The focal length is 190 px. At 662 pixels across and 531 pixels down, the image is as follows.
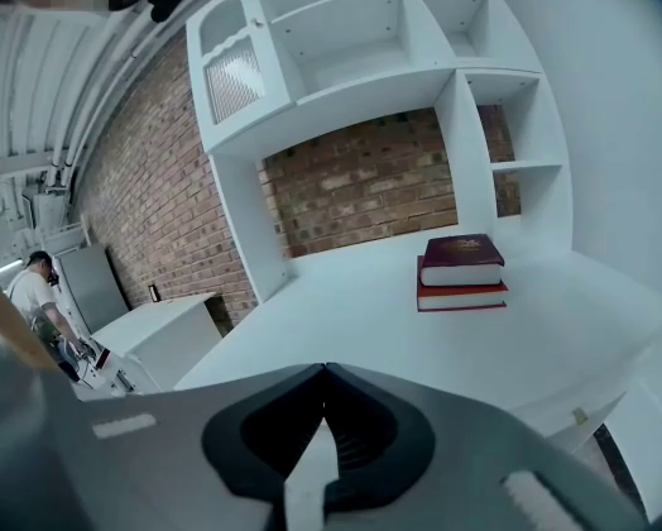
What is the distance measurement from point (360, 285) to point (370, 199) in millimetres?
354

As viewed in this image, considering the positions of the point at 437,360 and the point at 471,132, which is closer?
the point at 437,360

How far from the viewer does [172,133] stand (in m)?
0.755

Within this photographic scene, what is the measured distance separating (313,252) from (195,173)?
2.488ft

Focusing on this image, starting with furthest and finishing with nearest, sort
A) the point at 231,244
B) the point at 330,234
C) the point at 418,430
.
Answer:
the point at 231,244
the point at 330,234
the point at 418,430

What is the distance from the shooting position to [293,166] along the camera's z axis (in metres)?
0.713

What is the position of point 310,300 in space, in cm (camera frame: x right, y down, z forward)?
(-5.9, 9.8, 53.1)

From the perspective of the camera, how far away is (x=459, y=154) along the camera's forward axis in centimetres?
44.4

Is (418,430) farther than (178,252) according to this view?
No

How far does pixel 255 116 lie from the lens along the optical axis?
390 millimetres

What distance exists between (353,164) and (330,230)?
0.890 feet

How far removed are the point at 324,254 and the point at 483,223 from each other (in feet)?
1.761

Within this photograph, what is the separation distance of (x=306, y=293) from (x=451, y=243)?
43.0 cm

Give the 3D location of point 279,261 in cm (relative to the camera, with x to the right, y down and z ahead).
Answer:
(-20.5, -1.8, 74.7)

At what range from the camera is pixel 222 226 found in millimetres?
877

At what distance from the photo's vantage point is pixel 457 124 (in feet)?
1.268

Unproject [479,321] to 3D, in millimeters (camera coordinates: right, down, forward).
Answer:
(248, 92, 265)

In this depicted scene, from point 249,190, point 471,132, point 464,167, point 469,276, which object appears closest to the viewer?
point 469,276

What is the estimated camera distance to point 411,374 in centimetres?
22.0

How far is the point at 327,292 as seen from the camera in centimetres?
55.1

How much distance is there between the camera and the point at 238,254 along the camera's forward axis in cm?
91.0

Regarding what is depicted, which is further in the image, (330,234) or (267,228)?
(330,234)

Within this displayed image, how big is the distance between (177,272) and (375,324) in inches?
52.21
